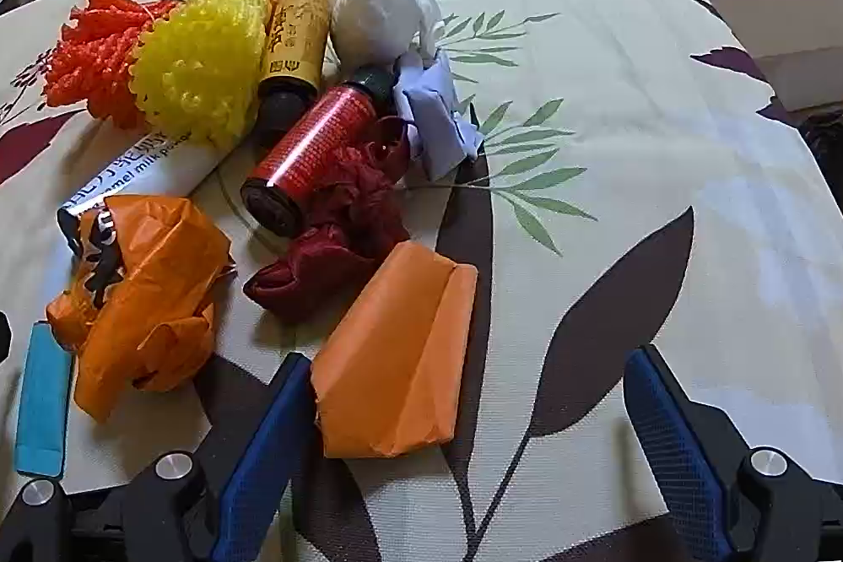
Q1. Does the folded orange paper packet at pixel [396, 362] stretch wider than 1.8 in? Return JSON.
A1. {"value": false}

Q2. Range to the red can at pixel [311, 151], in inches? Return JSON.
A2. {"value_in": 6.1}

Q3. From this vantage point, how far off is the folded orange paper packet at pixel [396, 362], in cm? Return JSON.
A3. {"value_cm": 11.4}

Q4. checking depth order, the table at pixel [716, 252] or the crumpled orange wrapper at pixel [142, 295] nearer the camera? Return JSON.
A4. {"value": "crumpled orange wrapper"}

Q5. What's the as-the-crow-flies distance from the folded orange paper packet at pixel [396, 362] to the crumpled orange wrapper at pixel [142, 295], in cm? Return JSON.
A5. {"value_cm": 6.5}

